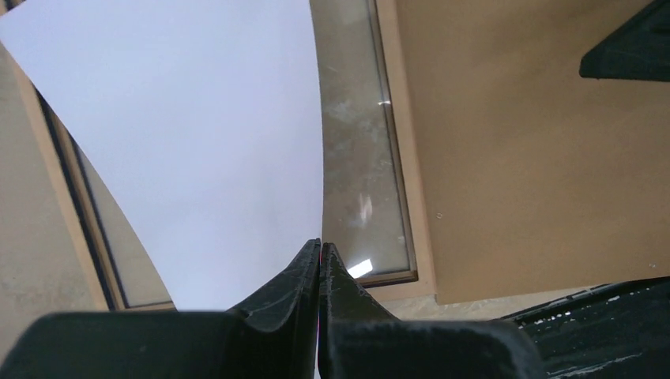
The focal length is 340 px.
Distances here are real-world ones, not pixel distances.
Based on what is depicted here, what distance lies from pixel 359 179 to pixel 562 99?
0.18m

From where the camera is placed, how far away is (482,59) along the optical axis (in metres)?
0.28

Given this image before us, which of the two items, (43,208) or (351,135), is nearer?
(351,135)

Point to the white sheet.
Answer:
[197,142]

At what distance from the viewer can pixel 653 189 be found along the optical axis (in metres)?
0.29

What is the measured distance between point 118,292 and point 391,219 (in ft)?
0.97

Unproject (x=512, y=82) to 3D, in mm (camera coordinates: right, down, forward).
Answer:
(144, -92, 282)

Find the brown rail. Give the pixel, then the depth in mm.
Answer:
(403, 181), 307 mm

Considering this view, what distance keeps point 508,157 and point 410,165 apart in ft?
0.28

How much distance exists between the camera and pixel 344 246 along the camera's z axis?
1.061 feet

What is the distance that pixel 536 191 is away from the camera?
299 millimetres

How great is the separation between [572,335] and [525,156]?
0.604 feet

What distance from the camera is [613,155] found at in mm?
286

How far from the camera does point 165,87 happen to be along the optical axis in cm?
29.7

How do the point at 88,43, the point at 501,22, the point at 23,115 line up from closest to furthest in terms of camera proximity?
the point at 501,22
the point at 88,43
the point at 23,115

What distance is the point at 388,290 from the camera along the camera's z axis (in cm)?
32.5

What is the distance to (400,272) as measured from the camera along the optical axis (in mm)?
324

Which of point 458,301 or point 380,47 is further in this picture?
point 458,301

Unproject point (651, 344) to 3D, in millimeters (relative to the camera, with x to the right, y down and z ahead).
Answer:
(295, 144, 319)
